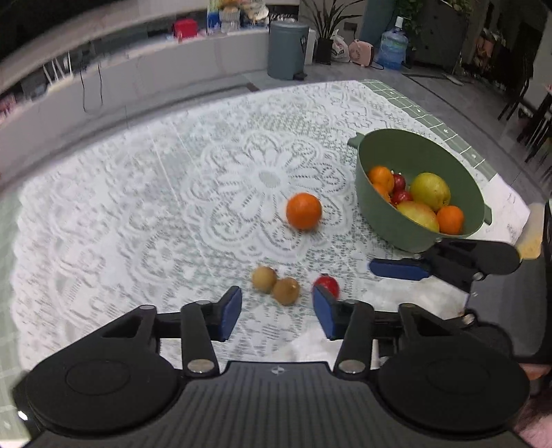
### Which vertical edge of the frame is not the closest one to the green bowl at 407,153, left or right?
Left

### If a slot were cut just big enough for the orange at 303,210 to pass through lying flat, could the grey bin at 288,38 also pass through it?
No

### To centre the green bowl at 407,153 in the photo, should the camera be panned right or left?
Right

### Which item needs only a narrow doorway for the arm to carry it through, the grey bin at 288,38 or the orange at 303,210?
The orange

